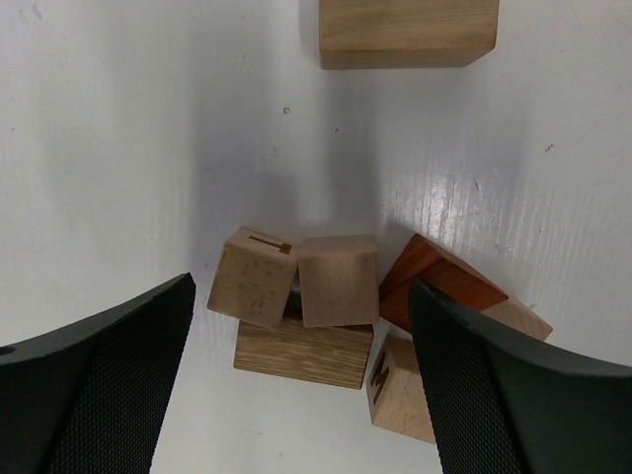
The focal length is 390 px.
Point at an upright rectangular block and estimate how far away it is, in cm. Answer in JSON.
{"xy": [407, 33], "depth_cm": 12.7}
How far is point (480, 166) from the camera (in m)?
0.16
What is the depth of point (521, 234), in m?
0.17
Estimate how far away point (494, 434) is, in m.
0.07
